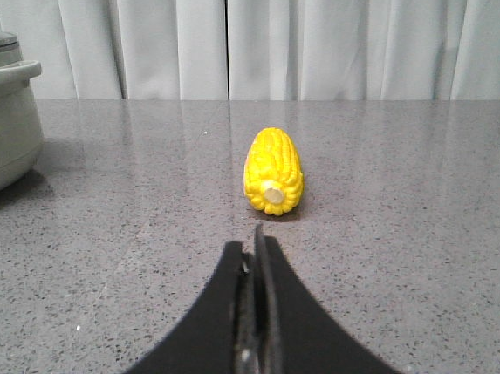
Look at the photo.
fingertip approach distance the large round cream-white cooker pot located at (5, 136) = 270 millimetres
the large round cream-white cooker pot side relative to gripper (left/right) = left
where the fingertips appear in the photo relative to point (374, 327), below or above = above
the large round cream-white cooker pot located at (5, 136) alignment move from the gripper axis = 219 millimetres left, 50 millimetres down
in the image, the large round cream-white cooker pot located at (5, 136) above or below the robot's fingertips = above
